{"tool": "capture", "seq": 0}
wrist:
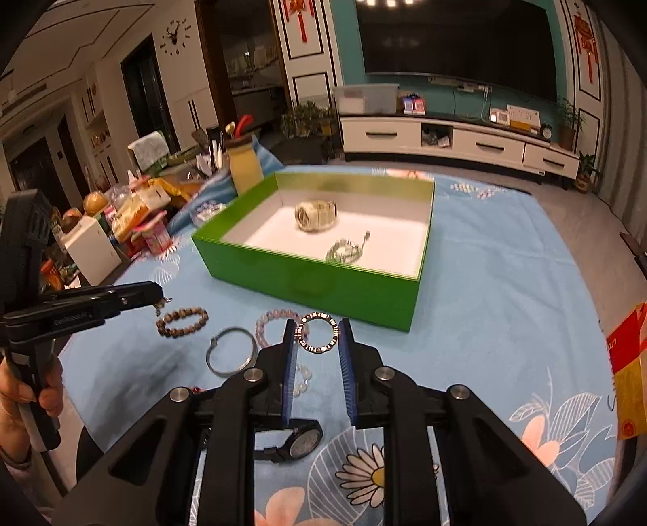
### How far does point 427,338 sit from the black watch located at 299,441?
approx. 152 mm

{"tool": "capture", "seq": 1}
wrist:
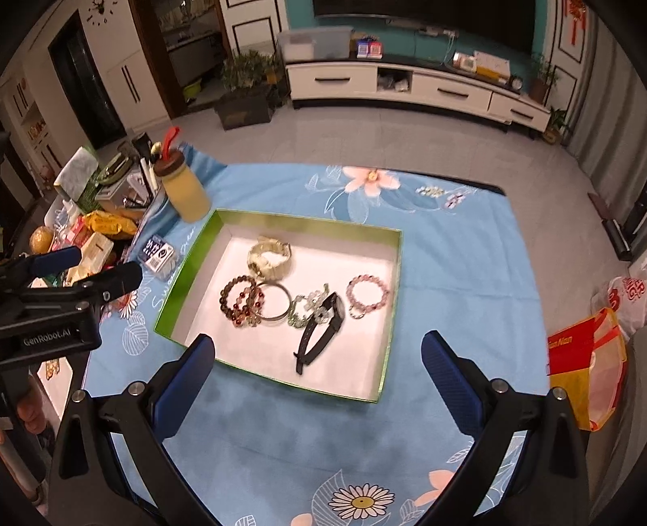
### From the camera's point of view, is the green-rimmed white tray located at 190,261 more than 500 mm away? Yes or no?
no

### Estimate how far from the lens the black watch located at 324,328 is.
approx. 319 mm

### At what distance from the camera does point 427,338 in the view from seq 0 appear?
approx. 221 mm

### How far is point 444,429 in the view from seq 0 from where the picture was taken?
approx. 54 mm

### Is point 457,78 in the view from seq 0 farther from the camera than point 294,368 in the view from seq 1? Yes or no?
yes

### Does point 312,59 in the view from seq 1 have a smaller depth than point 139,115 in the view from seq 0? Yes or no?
yes

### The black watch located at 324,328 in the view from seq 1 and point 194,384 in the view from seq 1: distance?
approx. 242 mm

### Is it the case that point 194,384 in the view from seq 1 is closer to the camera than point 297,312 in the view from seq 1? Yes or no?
yes

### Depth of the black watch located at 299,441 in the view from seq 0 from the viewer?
approx. 146 mm

